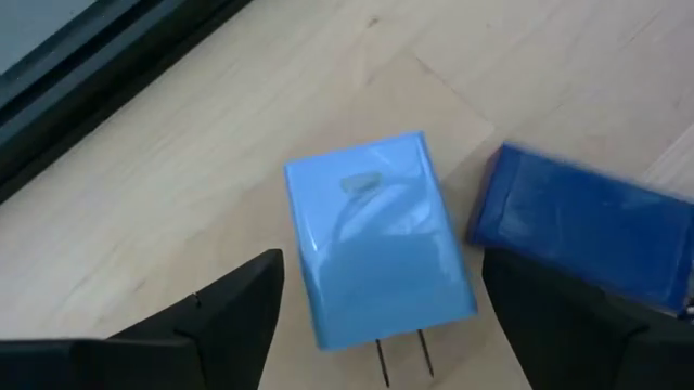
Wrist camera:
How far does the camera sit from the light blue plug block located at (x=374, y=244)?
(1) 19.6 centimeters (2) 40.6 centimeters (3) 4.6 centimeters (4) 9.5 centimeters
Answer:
(4) 9.5 centimeters
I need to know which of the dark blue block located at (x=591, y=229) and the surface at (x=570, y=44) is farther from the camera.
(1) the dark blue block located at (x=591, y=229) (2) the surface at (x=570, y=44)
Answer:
(2) the surface at (x=570, y=44)
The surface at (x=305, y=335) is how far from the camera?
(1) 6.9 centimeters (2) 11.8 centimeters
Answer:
(2) 11.8 centimeters
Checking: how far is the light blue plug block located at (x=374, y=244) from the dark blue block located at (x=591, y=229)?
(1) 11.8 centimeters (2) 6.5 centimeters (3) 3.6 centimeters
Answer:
(2) 6.5 centimeters
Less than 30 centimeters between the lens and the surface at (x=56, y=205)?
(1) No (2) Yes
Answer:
(2) Yes
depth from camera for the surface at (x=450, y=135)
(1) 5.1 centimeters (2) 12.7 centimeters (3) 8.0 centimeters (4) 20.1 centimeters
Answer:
(2) 12.7 centimeters
